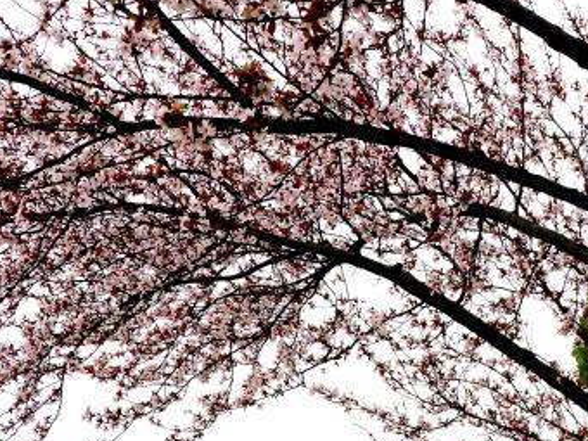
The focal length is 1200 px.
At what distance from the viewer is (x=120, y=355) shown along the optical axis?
23.3 feet

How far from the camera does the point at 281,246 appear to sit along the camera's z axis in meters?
6.02

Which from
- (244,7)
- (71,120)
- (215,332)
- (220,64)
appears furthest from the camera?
(215,332)

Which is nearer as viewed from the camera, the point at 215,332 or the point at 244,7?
the point at 244,7

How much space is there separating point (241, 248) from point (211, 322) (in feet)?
3.16

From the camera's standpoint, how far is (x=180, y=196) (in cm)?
601

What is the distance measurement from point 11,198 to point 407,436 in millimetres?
4882

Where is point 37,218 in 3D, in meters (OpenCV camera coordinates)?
(-1.19, -0.01, 5.52)

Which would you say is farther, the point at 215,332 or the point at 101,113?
the point at 215,332

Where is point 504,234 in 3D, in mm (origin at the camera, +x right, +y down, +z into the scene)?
(1272, 84, 7387)

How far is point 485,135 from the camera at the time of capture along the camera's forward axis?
7.75 meters

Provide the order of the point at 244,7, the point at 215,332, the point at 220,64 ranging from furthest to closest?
1. the point at 215,332
2. the point at 220,64
3. the point at 244,7

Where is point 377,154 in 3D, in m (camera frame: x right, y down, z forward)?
(0.45, -0.35, 6.53)

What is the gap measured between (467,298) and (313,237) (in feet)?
3.59

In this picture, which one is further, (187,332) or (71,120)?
(187,332)

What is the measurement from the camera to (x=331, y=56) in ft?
13.8

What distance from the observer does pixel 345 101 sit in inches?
211

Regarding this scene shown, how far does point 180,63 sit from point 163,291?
1.20m

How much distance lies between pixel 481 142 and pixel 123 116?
10.4 ft

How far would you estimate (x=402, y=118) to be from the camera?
5.61 meters

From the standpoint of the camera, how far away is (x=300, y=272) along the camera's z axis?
7.37 metres

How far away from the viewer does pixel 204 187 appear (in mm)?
6152

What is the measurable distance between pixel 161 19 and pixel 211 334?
3.26m
